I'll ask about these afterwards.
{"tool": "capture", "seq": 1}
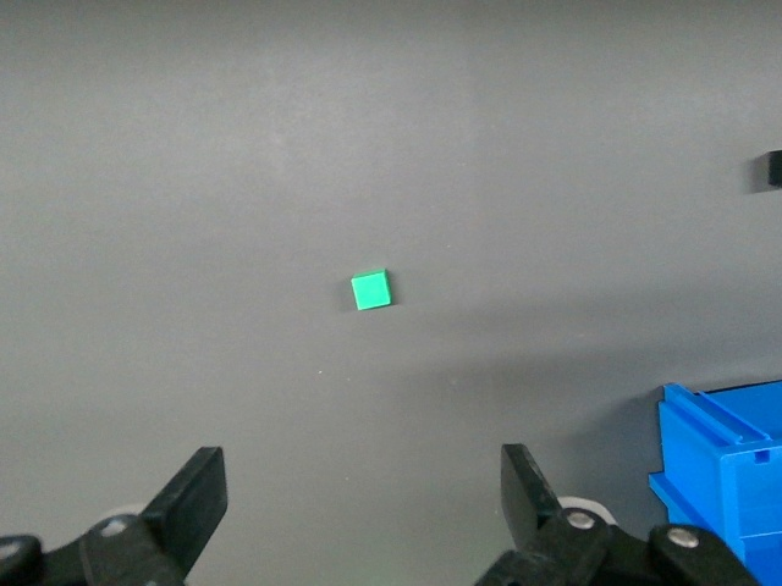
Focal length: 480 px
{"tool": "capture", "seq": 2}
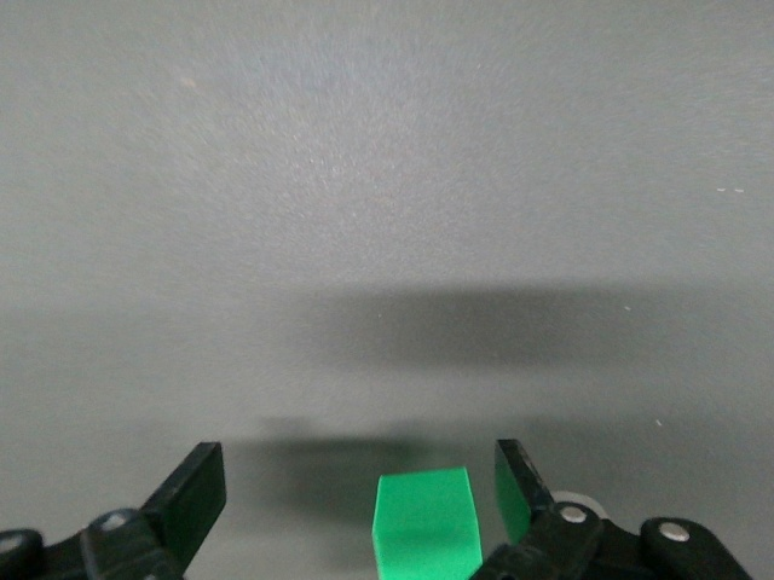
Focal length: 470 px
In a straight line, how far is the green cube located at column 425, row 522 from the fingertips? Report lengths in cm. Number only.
2.7
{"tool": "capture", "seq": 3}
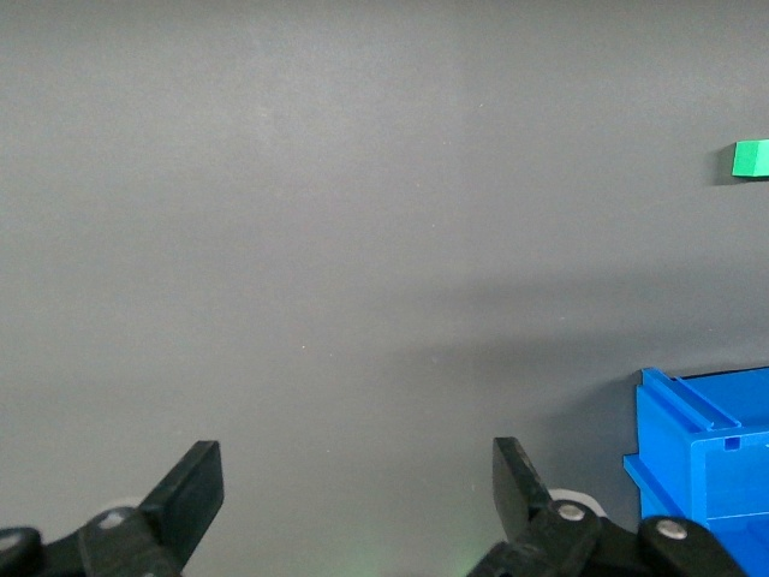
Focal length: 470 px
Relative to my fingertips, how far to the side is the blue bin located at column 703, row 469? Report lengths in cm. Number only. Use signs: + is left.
-30.7
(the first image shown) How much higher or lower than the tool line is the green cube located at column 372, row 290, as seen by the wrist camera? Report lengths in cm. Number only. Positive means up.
4.0
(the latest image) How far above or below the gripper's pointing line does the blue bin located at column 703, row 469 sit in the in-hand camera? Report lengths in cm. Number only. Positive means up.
-12.7
